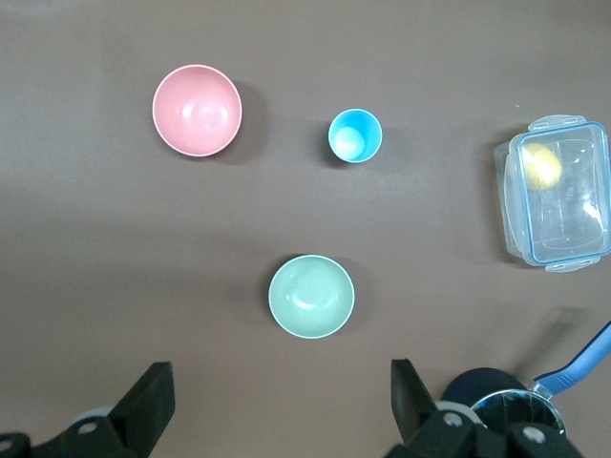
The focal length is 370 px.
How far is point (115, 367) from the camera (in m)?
0.643
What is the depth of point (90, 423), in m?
0.105
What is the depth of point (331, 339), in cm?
64.0
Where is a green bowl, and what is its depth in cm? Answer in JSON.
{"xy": [310, 288], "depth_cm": 62.4}
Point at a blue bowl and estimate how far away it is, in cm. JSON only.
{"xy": [355, 131], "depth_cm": 60.1}
